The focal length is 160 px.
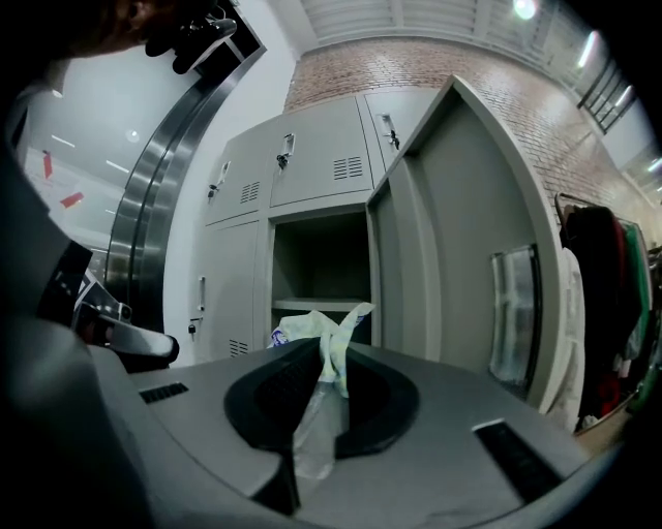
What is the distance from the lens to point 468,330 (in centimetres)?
10.0

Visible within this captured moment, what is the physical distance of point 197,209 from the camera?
1.569 ft

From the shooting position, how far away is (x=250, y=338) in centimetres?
33.7

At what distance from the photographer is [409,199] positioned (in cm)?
16.6

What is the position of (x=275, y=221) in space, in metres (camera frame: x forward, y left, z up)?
(0.382, 0.138, 0.105)

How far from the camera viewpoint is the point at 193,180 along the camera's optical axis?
1.469 feet

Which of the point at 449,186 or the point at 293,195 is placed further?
the point at 293,195

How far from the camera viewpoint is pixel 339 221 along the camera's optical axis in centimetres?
39.6

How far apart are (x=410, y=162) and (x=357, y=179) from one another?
174 millimetres

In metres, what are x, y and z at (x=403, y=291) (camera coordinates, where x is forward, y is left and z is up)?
(0.181, -0.092, -0.037)

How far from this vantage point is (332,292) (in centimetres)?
67.7

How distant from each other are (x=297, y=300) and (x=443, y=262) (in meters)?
0.362

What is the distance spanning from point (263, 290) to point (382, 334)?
272 mm

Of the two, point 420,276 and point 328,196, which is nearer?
point 420,276

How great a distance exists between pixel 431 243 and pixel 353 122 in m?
0.433

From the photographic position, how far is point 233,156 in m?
0.485

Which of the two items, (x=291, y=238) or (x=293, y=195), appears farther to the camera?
(x=291, y=238)
